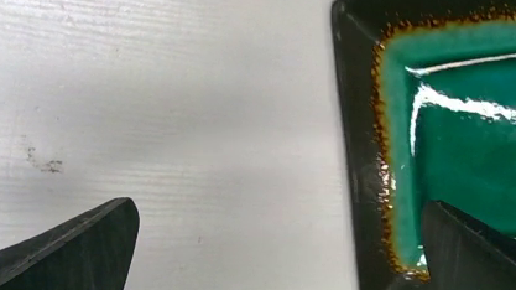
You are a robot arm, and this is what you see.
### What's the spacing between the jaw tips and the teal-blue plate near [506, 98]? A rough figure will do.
Looks like 7 in.

